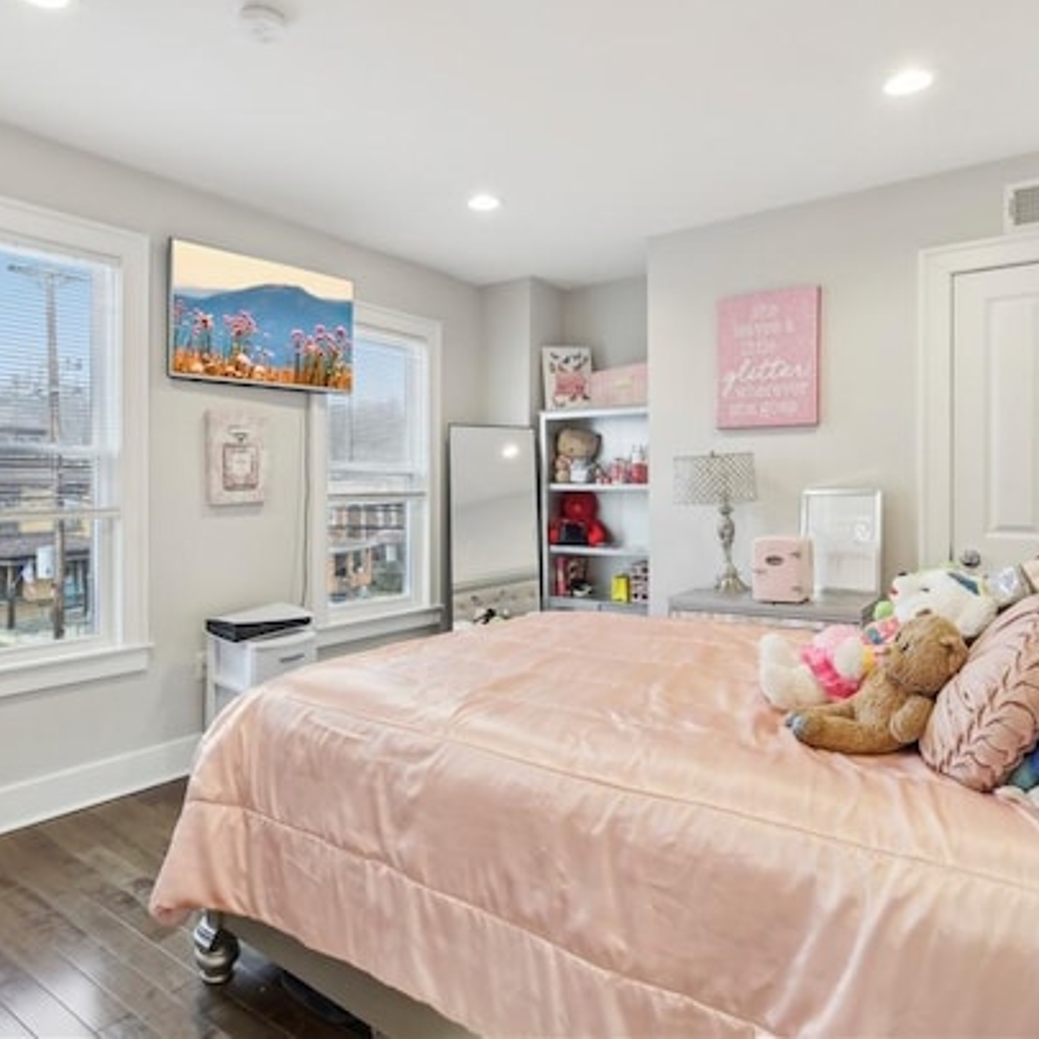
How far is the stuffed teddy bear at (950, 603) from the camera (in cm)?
149.8
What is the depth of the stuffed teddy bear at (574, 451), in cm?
476.6
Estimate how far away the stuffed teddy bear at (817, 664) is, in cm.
156.8
